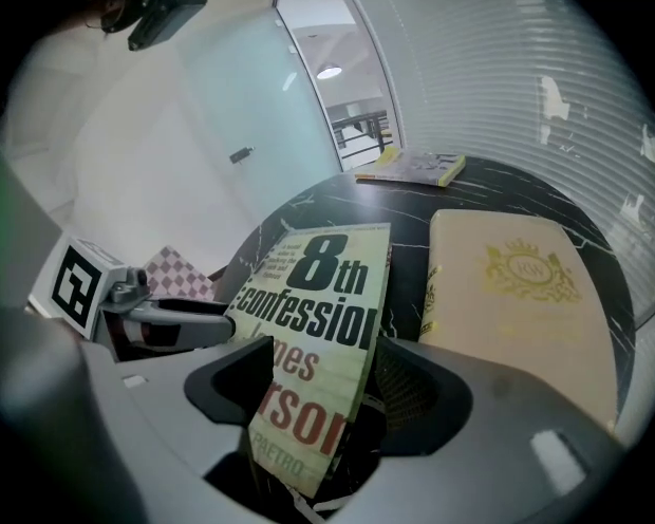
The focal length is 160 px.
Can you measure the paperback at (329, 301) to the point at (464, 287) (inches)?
4.2 in

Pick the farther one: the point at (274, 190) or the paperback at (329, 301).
the point at (274, 190)

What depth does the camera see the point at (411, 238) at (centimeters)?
20.0 cm

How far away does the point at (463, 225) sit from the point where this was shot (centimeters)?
12.5 cm

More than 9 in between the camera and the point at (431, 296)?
no

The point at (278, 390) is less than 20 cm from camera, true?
yes

